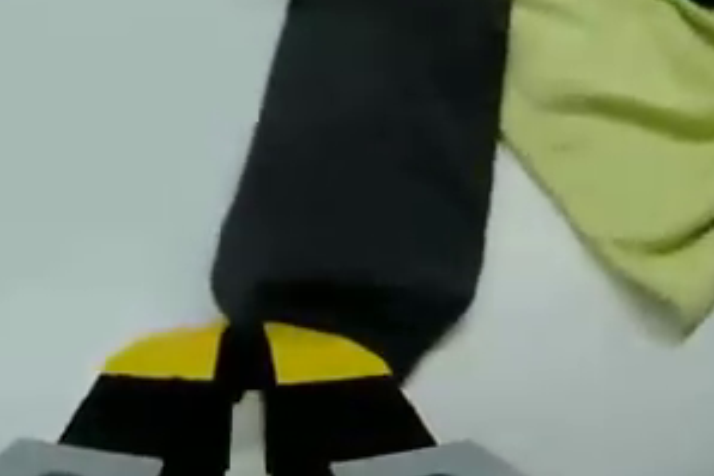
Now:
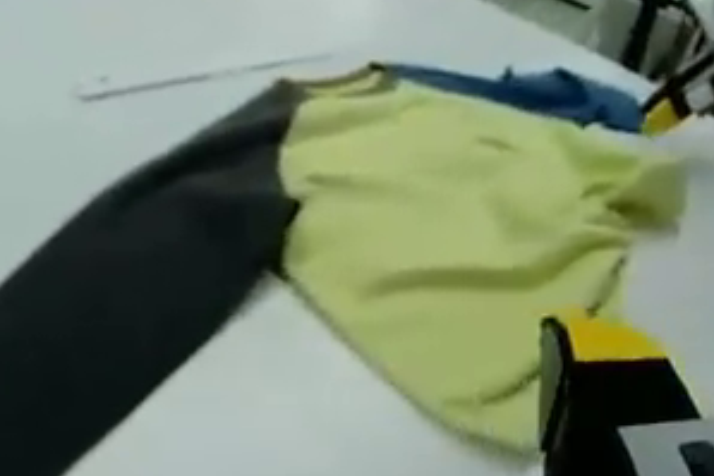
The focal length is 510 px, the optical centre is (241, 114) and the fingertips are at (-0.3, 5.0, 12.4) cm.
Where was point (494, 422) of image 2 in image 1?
[657, 273]
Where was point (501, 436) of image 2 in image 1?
[663, 291]
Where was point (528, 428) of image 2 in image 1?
[687, 288]
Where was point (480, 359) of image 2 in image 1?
[646, 202]
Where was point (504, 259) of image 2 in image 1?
[675, 102]
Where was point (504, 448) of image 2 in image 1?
[662, 305]
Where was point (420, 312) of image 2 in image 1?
[591, 138]
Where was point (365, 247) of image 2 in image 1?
[547, 67]
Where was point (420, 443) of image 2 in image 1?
[587, 283]
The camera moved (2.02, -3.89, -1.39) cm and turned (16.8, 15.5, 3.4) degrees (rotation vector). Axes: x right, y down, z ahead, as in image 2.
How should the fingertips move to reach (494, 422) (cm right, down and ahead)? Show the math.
Same point in image 1: (657, 273)
Lens distortion: too large to triangulate
Depth by eye ≈ 18.9 cm
Right of the camera ≈ 12.1 cm
Down from the camera ≈ 14.8 cm
From the fingertips = (right, down, depth) - fingertips = (12.1, 14.8, 18.9) - (-0.3, 5.0, 12.4) = (12.4, 9.8, 6.5) cm
Would the fingertips close on that exact spot? no
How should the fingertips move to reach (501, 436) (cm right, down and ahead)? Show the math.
Same point in image 1: (663, 291)
Lens distortion: too large to triangulate
Depth by eye ≈ 18.0 cm
Right of the camera ≈ 12.2 cm
Down from the camera ≈ 15.1 cm
From the fingertips = (right, down, depth) - fingertips = (12.2, 15.1, 18.0) - (-0.3, 5.0, 12.4) = (12.5, 10.1, 5.6) cm
Would the fingertips close on that exact spot? no
